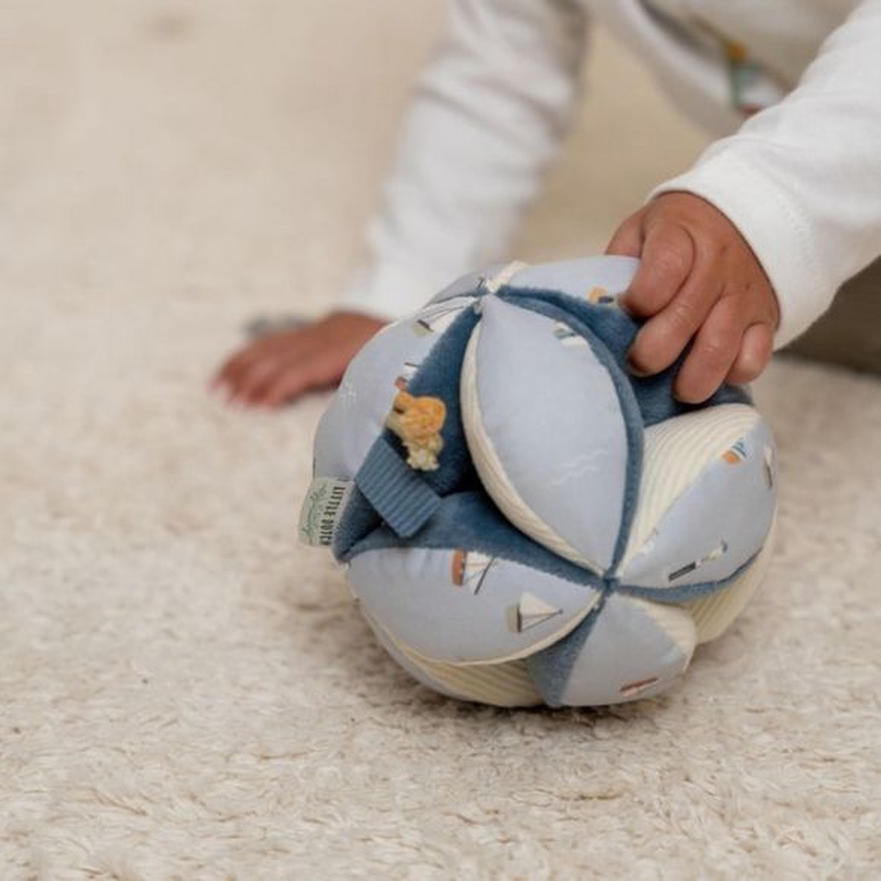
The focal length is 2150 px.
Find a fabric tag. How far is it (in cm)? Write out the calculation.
Location: (322, 509)
Edges: (309, 544), (336, 479)
Size in the image = √((336 − 309)² + (544 − 479)²) = 70 px
Real size ≈ 2.2 cm
Distance from the camera = focal length × real size ÷ size in the image = 2150 × 2.2 ÷ 70 = 67.6 cm
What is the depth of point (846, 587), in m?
0.749
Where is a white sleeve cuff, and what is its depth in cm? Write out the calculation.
Location: (764, 234)
Edges: (707, 152), (822, 313)
Size in the image = √((822 − 707)² + (313 − 152)²) = 198 px
Real size ≈ 6.5 cm
Distance from the camera = focal length × real size ÷ size in the image = 2150 × 6.5 ÷ 198 = 70.6 cm
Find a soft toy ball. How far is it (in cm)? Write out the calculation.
Location: (538, 494)
Edges: (347, 371), (734, 617)
Size in the image = √((734 − 347)² + (617 − 371)²) = 459 px
Real size ≈ 13.4 cm
Distance from the camera = focal length × real size ÷ size in the image = 2150 × 13.4 ÷ 459 = 62.8 cm
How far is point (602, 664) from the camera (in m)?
0.628
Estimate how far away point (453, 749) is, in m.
0.670
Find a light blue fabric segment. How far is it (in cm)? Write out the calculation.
Location: (552, 424)
Edges: (494, 296), (606, 567)
Size in the image = √((606 − 494)² + (567 − 296)²) = 293 px
Real size ≈ 8.4 cm
Distance from the camera = focal length × real size ÷ size in the image = 2150 × 8.4 ÷ 293 = 61.6 cm
